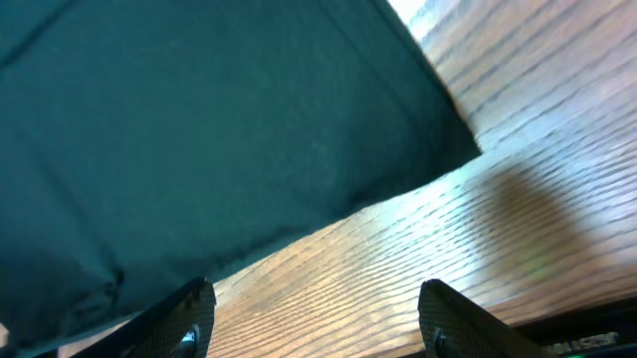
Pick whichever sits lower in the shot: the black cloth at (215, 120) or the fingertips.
The fingertips.
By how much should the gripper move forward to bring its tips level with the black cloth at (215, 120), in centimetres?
Approximately 11.7 cm.
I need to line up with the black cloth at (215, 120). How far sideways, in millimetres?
Left by 60 mm.
